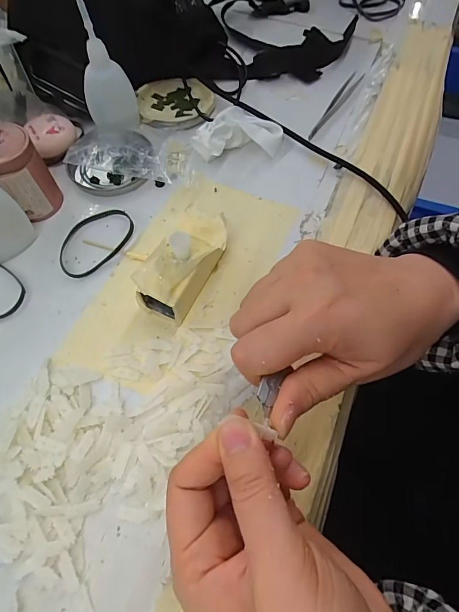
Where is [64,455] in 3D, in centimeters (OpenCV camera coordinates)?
(-9.8, 8.8, 22.3)

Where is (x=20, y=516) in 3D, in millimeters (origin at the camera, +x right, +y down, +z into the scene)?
(-118, 119, 215)

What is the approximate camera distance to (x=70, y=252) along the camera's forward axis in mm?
303

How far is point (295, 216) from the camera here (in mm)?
314

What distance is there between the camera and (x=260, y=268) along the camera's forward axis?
0.293 m

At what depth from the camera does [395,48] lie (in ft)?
1.380

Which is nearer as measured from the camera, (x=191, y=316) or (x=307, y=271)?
(x=307, y=271)

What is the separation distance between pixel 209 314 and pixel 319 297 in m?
0.119

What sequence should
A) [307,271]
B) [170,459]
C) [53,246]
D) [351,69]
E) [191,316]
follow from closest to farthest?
[307,271] < [170,459] < [191,316] < [53,246] < [351,69]

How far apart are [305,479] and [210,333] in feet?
0.408

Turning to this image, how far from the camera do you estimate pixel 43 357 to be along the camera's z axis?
10.31 inches

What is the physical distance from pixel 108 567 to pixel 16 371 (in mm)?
136

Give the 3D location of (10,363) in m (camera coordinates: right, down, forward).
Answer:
(-0.152, 0.039, 0.260)

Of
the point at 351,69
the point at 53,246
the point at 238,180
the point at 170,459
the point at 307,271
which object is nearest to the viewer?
the point at 307,271

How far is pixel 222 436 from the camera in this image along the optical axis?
16.1 centimetres

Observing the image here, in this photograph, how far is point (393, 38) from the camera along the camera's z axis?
43.3cm

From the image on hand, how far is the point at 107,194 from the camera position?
12.92 inches

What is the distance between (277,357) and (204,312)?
11.5 centimetres

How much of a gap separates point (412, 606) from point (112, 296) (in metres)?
0.252

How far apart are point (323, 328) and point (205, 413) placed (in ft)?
0.361

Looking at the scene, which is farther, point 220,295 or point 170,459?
point 220,295

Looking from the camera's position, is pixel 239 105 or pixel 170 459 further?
pixel 239 105

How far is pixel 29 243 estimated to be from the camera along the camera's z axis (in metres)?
0.307
